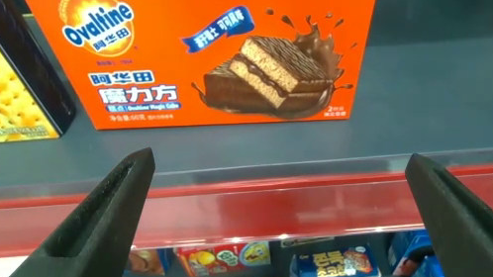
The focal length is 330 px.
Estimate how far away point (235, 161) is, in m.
0.189
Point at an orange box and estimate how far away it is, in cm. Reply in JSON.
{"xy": [225, 58], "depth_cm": 17.7}
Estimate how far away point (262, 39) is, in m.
0.168
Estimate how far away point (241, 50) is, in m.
0.173
